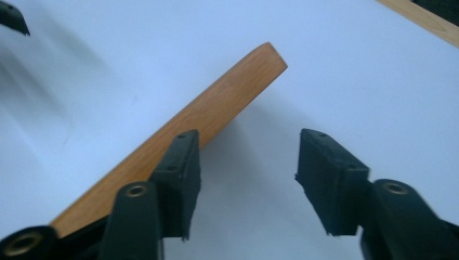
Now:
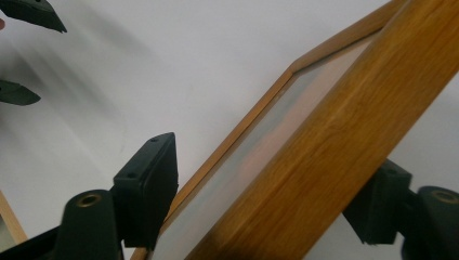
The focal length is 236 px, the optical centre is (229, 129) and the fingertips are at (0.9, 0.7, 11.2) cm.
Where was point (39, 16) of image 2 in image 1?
[8, 19]
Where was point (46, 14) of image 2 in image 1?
[15, 19]
